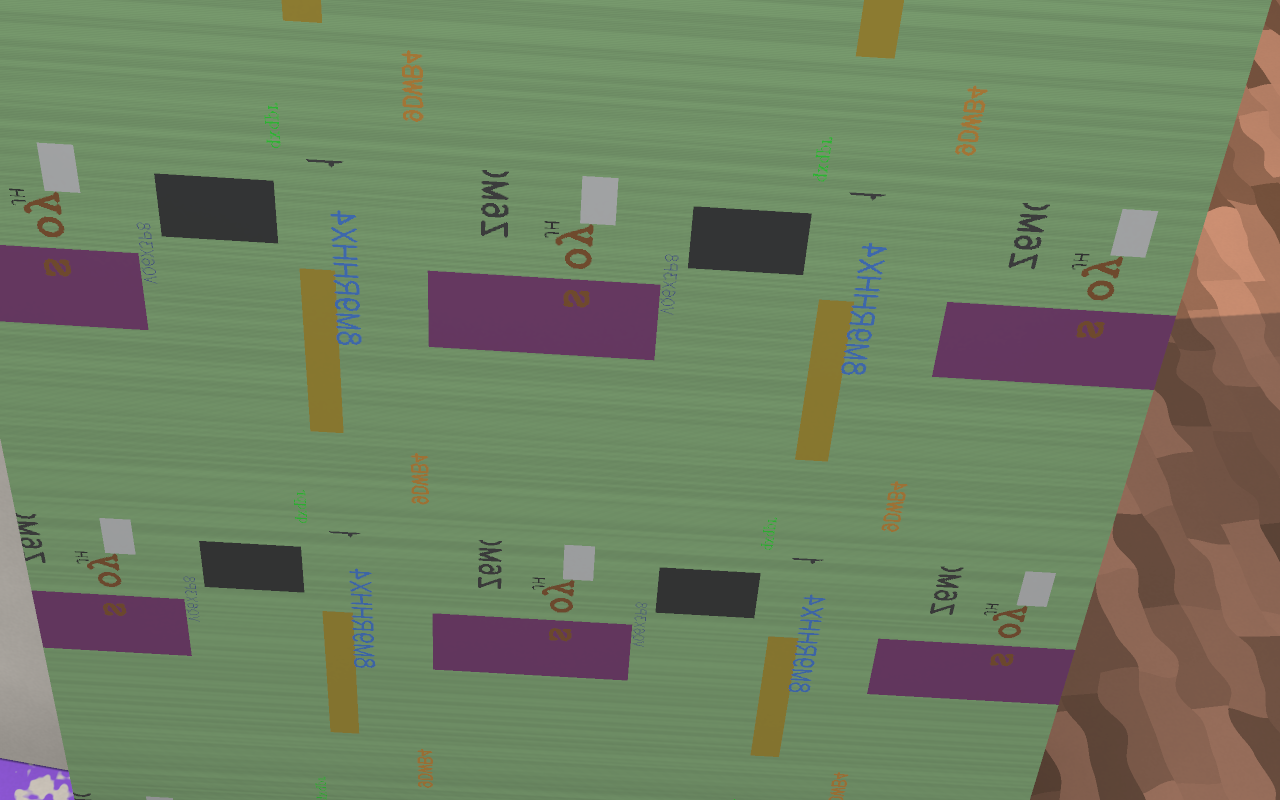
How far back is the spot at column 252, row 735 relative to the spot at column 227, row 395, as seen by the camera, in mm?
66 millimetres

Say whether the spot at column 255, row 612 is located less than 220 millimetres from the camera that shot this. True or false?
false

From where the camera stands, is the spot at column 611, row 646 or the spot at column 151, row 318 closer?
the spot at column 151, row 318

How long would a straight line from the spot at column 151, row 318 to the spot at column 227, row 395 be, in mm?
20 millimetres

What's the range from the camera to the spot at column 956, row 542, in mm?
397 millimetres

